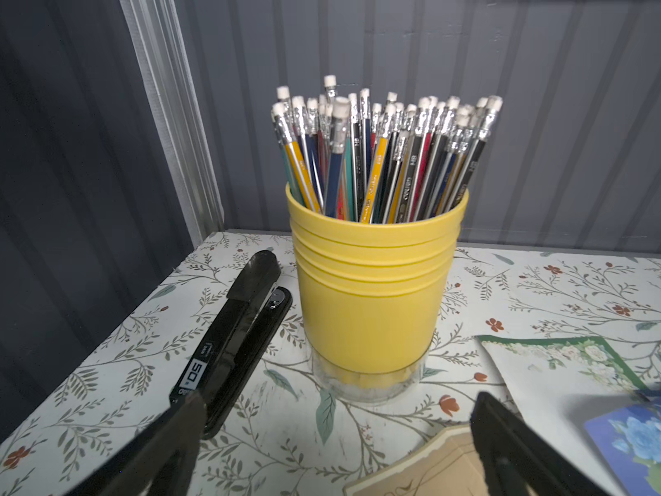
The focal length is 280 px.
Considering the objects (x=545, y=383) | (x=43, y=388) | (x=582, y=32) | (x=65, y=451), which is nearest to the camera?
(x=65, y=451)

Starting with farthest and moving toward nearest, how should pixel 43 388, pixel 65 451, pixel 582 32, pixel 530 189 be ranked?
pixel 530 189
pixel 582 32
pixel 43 388
pixel 65 451

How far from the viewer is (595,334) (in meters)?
0.269

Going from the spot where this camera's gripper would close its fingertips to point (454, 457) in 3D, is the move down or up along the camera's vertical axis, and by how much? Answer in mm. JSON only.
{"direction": "down", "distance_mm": 77}

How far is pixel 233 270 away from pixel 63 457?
215 mm

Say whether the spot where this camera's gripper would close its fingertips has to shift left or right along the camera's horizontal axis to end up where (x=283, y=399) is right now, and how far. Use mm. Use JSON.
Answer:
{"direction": "left", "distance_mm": 41}

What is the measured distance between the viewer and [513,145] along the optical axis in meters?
0.369

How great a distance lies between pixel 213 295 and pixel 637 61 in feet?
1.801

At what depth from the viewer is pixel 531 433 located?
7.3cm

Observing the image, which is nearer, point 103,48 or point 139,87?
point 103,48

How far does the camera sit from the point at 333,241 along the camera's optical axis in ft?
0.473

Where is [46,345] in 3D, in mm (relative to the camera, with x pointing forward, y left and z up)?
(265, 266, -85)

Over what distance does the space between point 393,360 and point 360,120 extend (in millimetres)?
156

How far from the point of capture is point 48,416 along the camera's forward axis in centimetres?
22.3

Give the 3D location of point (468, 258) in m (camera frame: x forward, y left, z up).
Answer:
(0.376, -0.188, -0.013)

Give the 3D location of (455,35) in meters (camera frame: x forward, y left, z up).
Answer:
(0.322, -0.146, 0.232)

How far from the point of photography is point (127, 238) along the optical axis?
34.8 cm

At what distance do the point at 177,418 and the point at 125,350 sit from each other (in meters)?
0.248

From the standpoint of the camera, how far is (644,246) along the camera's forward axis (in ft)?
1.338

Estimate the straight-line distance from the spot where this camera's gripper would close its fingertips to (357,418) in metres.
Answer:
0.141

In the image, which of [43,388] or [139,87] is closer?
[43,388]

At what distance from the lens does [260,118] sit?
40.1 centimetres

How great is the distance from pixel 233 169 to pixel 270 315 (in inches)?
10.08

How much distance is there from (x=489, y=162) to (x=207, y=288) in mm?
407

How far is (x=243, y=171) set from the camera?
44.5cm

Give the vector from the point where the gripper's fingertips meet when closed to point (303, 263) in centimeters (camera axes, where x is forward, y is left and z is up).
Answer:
(7.7, 1.8, 4.1)
